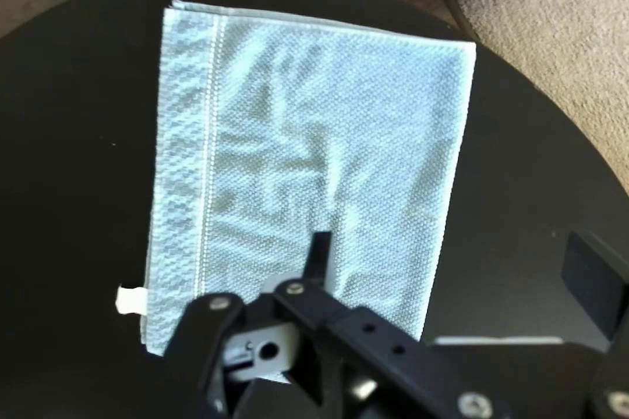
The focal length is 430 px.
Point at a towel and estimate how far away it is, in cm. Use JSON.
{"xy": [313, 105], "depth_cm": 46.5}
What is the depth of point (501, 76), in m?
0.45
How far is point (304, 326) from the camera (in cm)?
10.2
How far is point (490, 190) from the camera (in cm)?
47.9
